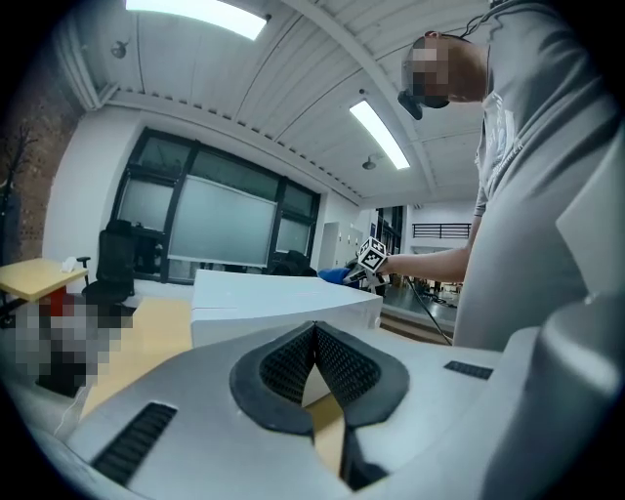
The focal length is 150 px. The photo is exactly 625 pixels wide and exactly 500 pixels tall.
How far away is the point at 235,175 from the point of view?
91.06 inches

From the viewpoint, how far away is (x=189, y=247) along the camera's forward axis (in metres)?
1.882

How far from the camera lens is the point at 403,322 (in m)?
2.430

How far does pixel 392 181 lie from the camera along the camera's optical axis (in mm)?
2793

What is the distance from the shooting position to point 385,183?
2.933 m

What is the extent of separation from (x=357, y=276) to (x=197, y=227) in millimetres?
2460

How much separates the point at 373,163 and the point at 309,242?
204.2 cm

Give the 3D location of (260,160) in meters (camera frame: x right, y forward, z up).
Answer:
(-0.931, 2.313, 1.569)

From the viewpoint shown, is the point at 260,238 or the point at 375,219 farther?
the point at 375,219

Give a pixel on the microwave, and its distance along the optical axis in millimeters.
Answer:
[277,299], 258 millimeters

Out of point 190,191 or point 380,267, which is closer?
point 380,267

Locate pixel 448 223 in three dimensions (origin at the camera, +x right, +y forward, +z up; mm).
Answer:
(6932, 5957, 1336)

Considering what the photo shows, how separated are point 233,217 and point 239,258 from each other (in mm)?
713

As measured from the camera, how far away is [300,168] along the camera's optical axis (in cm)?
258.6

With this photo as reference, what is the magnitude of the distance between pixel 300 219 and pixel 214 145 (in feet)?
6.930

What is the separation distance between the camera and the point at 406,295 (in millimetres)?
4366

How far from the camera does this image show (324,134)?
1899 mm

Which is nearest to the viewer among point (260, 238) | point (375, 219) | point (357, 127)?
point (357, 127)
